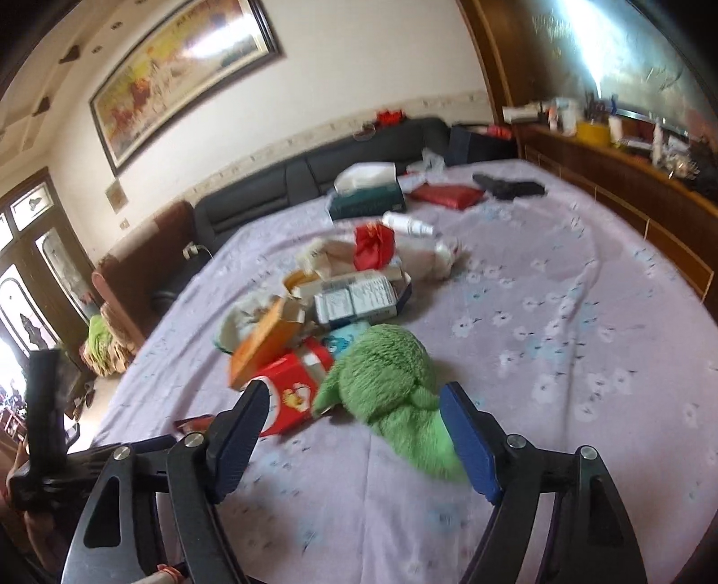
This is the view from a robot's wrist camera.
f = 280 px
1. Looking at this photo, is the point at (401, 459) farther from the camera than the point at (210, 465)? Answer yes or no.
yes
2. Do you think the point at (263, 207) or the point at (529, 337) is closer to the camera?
the point at (529, 337)
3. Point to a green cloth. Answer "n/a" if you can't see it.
(387, 372)
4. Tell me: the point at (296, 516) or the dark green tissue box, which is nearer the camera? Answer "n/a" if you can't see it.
the point at (296, 516)
